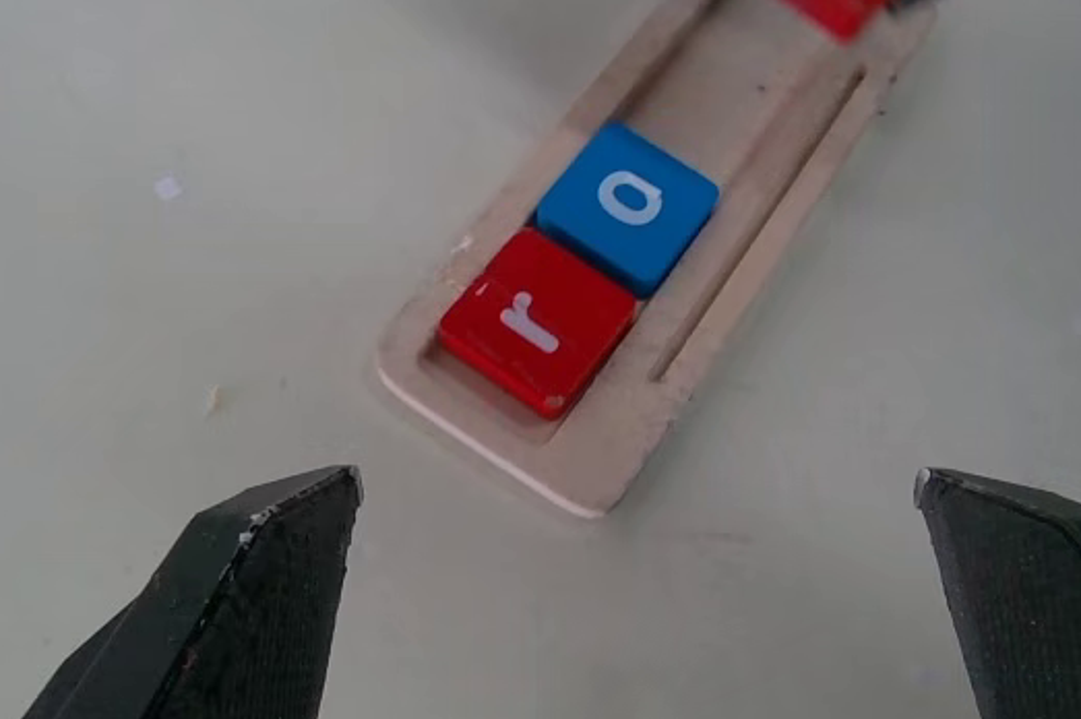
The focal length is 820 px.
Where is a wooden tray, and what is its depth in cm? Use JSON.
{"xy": [728, 81], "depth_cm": 19.9}
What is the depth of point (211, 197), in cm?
17.4
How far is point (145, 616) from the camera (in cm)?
6.5
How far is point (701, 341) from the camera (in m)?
0.176
